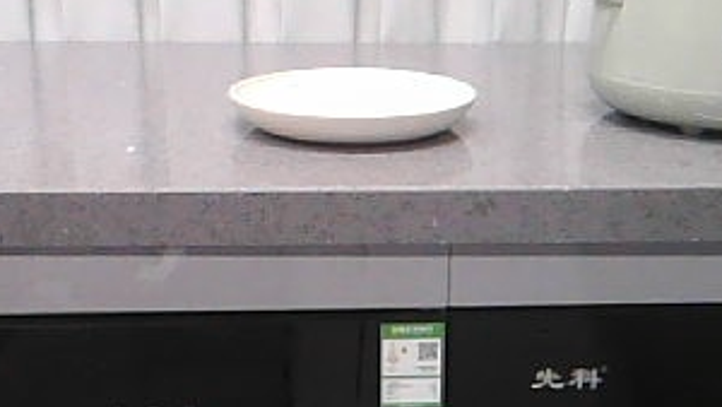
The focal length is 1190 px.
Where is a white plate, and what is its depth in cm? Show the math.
Location: (415, 114)
Endpoints: (237, 105), (470, 105)
Size in the image = 470 - 237 = 233 px
True size ≈ 17.6 cm
Depth = focal length * true size / size in the image = 1190 * 17.6 / 233 = 89.9 cm
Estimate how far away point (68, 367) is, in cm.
82.1
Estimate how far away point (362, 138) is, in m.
0.868
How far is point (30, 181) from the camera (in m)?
0.796
